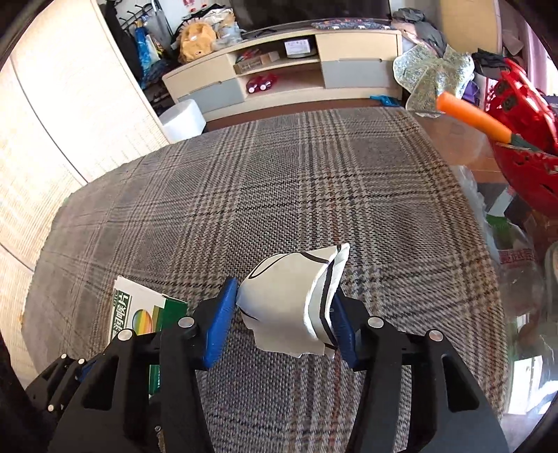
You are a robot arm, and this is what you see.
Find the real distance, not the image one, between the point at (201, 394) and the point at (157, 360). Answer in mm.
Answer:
Around 86 mm, point to point.
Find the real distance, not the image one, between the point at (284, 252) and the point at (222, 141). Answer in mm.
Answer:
Around 208 mm, point to point.
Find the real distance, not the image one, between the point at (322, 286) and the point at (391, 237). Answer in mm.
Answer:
Around 87 mm, point to point.
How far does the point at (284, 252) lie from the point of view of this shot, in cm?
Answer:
Somewhere near 16.3 cm.
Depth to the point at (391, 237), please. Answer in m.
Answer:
Maybe 0.147 m.
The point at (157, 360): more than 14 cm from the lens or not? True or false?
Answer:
False
